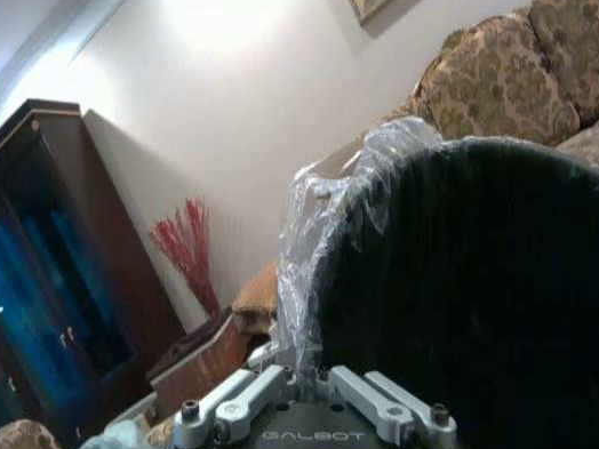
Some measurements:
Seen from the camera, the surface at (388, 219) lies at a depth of 0.23 m.
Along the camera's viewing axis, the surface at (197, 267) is 2.38 m out.
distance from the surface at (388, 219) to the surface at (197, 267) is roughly 2.28 m
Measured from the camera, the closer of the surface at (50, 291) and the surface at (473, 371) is the surface at (473, 371).
